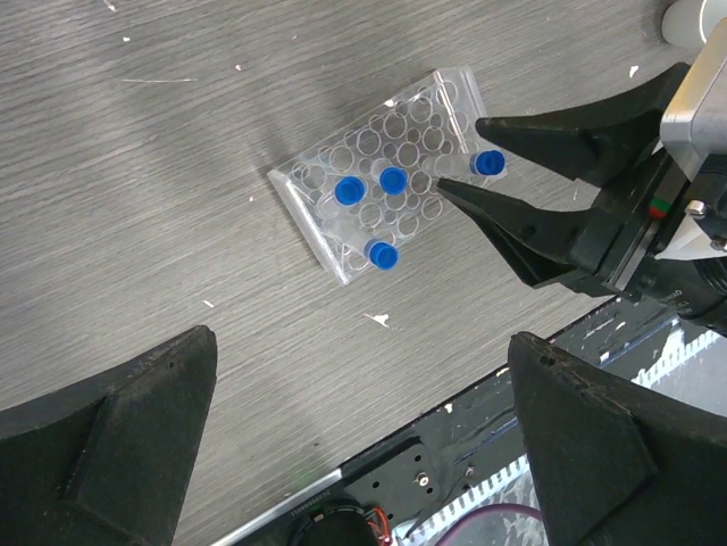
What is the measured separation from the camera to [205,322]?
0.305 m

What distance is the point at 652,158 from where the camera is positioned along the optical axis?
19.4 centimetres

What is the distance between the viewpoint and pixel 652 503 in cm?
7.3

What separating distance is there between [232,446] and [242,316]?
96mm

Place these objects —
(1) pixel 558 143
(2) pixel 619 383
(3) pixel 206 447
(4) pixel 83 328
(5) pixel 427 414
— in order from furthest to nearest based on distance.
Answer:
1. (5) pixel 427 414
2. (3) pixel 206 447
3. (4) pixel 83 328
4. (1) pixel 558 143
5. (2) pixel 619 383

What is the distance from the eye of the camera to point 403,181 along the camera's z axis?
237 mm

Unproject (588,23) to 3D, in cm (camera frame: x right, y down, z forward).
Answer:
(16.5, -18.2, 35.4)

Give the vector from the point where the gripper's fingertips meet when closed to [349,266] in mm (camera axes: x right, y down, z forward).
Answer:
(-7, -22, 141)

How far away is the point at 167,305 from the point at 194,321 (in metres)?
0.019

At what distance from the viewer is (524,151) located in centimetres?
26.7

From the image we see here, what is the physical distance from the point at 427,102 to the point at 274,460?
0.886 feet

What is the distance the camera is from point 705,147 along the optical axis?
135mm

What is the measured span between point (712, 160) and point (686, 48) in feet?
1.052

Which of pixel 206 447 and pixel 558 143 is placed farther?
pixel 206 447

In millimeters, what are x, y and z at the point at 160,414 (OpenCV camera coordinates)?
(-45, 31, 108)

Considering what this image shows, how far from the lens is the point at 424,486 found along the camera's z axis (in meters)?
0.415

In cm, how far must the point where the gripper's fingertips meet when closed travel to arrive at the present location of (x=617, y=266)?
10.3

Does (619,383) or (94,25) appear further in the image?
(94,25)

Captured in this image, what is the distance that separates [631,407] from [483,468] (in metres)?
0.398

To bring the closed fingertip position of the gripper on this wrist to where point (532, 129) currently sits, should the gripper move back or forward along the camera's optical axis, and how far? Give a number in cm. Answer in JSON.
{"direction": "forward", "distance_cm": 9.5}

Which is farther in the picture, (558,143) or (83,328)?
(83,328)

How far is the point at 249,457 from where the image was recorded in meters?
0.347

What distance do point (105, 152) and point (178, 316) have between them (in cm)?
10.1

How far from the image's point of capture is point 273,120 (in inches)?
11.28

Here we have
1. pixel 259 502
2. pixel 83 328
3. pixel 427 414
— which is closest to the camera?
pixel 83 328

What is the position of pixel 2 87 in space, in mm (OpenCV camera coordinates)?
(-171, -88, 232)

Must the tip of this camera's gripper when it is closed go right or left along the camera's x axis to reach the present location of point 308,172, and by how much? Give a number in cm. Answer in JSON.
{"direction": "left", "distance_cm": 3.2}
